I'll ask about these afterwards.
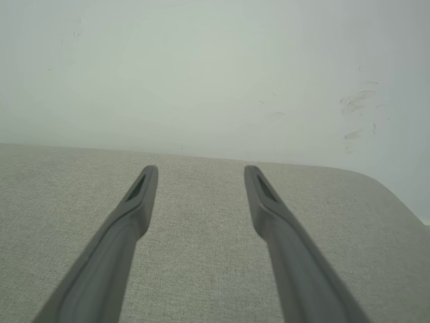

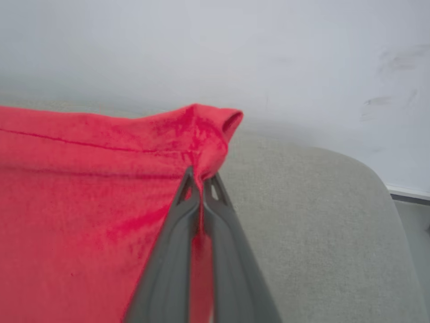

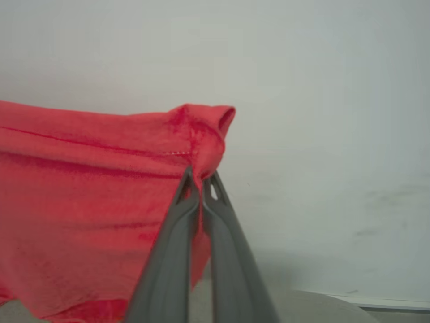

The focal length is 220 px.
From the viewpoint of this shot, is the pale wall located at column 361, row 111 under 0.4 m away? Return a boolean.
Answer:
true
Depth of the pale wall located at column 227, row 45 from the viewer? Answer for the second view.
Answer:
0.386 m
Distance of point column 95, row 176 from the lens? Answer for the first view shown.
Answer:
0.395 m
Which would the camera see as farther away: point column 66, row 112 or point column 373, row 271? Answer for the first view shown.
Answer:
point column 66, row 112
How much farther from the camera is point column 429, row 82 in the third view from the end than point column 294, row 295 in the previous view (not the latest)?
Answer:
0.308 m
